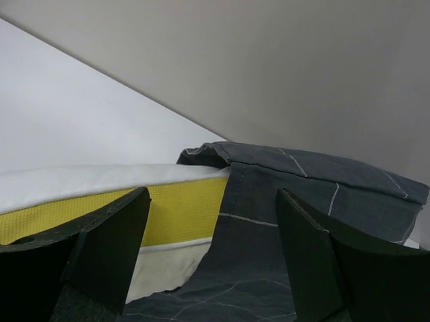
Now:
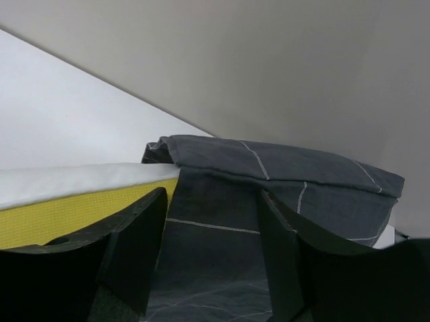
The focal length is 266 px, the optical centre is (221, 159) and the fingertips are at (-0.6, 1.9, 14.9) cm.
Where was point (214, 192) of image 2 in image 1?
[260, 187]
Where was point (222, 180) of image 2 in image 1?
[267, 176]
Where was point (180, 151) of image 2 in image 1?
[228, 151]
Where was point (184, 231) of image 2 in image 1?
[233, 225]
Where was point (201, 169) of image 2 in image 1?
[249, 165]
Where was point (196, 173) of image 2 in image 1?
[245, 168]
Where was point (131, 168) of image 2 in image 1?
[177, 169]
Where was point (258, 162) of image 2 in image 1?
[296, 163]
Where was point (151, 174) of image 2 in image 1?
[196, 173]
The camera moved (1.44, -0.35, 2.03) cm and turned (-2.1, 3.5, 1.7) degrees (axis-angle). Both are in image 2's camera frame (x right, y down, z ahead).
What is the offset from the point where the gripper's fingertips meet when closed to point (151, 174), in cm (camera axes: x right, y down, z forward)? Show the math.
Same point in image 1: (196, 173)
Lens distortion: small
Without the rotation = (196, 173) rotated by (2.1, -3.5, -1.7) degrees = (180, 164)
Parallax in x = 180 - 151 = 29 px
Pixels from centre = 180 - 221 = -41 px
Depth = (focal length * move right - pixels from centre * move ahead) / parallax = (266 * 1.44 - (-41) * 2.03) / 29 = (383.04 - (-83.23)) / 29 = 466.27 / 29 = 16.1 cm
Right of the camera = (x - centre x) * depth / focal length = (151 - 221) * 16.1 / 266 = -4.2 cm
Down from the camera = (y - centre y) * depth / focal length = (174 - 159) * 16.1 / 266 = 0.9 cm
Offset = (right, down, depth) - fingertips = (-4.2, 0.9, 16.1) - (-0.6, 1.9, 14.9) = (-3.6, -1.0, 1.2) cm
Between the fingers? no
